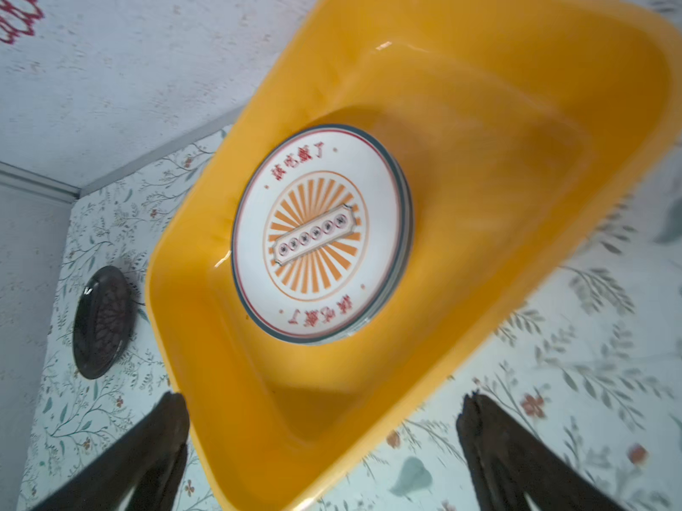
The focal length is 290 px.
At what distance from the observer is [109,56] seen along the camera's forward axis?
1.064 feet

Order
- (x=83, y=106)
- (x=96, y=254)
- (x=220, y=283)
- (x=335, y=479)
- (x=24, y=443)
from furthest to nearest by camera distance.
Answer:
(x=24, y=443) > (x=96, y=254) > (x=83, y=106) > (x=220, y=283) > (x=335, y=479)

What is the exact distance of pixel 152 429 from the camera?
0.075 meters

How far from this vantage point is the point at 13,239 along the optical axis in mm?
529

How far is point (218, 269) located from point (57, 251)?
0.537 m

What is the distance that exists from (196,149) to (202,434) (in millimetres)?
341

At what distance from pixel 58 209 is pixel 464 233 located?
80.4 cm

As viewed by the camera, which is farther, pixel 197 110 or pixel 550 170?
pixel 197 110

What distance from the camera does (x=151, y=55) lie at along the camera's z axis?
0.327 meters

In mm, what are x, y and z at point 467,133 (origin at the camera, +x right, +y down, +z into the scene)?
(99, -90, 226)

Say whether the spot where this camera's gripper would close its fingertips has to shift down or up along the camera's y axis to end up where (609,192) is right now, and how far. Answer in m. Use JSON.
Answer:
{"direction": "up", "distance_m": 0.074}

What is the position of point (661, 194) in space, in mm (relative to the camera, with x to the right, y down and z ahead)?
(190, -34, 176)

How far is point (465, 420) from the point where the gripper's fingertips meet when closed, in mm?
48

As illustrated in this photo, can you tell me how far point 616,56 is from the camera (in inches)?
5.61

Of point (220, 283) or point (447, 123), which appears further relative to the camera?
point (220, 283)

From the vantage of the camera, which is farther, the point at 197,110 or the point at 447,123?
the point at 197,110

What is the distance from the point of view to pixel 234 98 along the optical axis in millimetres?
392

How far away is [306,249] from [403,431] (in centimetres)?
15.4

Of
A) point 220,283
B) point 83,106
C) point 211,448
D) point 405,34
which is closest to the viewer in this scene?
point 211,448

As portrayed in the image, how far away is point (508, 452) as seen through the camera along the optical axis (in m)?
0.076

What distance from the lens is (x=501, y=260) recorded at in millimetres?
201

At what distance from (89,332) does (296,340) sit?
15.62 inches

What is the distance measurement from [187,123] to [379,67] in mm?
324

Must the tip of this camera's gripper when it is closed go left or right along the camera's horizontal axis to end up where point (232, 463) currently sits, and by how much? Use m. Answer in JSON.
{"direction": "left", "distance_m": 0.076}

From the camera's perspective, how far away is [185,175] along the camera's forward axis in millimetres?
400

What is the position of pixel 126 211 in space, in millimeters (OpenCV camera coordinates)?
(-358, -68, 460)

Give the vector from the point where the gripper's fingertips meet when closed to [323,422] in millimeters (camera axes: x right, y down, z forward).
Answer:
(-10, 82, 145)
